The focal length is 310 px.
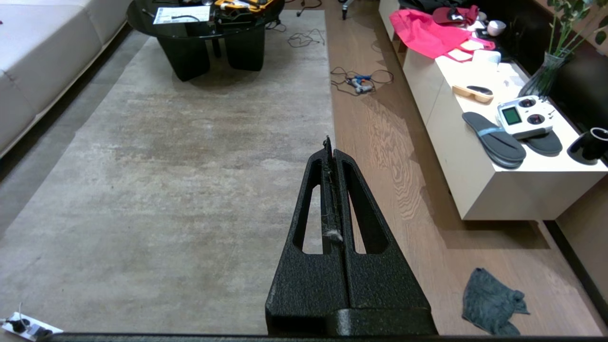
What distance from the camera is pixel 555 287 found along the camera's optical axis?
1.14m

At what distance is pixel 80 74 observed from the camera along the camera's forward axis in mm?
1829

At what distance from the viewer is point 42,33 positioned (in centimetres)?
157.9

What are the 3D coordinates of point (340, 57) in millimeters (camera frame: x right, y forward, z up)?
(273, 2200, 878)

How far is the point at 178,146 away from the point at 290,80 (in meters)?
0.84

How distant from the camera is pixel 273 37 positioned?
2.37 meters

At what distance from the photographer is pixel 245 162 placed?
1.53 meters

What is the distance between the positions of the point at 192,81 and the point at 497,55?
171.0 cm

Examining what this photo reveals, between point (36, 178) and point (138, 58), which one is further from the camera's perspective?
point (138, 58)

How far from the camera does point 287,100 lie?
1857 mm

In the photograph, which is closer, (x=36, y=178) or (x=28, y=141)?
(x=36, y=178)

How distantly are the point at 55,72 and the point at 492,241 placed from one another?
2.33 m

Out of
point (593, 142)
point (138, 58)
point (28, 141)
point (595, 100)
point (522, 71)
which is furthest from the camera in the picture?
point (138, 58)

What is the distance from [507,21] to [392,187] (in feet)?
3.36

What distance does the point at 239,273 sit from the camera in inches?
45.84

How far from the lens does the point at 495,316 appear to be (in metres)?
1.05

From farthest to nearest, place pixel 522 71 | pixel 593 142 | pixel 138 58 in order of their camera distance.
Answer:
pixel 138 58
pixel 522 71
pixel 593 142

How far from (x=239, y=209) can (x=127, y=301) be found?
53.1cm

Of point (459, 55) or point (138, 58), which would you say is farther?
point (138, 58)

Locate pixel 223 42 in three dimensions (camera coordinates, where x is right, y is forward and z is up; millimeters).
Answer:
(-579, 2196, 987)

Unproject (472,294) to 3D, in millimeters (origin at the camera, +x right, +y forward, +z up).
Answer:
(620, 1112, -424)

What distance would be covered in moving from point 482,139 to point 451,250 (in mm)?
470

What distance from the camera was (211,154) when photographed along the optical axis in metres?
1.56
